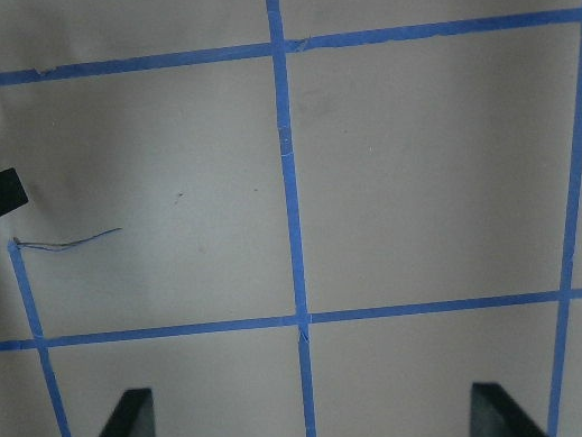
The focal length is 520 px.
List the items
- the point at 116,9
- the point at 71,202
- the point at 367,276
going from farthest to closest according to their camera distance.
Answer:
1. the point at 367,276
2. the point at 71,202
3. the point at 116,9

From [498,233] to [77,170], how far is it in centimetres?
36.6

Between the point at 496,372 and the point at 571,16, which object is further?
the point at 496,372

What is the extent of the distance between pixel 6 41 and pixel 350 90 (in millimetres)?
272

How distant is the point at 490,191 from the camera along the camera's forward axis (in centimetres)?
44.8

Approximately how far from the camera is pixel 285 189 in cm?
44.1

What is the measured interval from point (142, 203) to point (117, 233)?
3.7cm

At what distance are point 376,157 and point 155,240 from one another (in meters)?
0.204

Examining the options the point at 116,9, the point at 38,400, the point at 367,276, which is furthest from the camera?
the point at 38,400

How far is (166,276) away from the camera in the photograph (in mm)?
465

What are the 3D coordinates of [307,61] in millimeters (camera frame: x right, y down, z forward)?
(13, -124, 406)

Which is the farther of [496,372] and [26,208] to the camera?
[496,372]

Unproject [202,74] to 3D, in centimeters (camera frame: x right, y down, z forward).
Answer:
(-7.0, -11.4, 40.6)

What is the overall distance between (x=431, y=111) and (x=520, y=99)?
7.2 cm

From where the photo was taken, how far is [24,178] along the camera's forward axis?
1.407ft

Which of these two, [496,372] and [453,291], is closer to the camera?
[453,291]

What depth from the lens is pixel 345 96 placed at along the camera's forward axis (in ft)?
1.365

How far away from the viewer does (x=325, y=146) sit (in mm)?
430

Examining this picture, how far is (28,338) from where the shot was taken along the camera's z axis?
0.481 meters

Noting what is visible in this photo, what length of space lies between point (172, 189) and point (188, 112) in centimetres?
6.7

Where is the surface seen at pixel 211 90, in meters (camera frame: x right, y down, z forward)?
(-0.064, -0.102, 0.411)

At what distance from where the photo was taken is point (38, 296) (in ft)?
1.532

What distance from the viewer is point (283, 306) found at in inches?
18.84
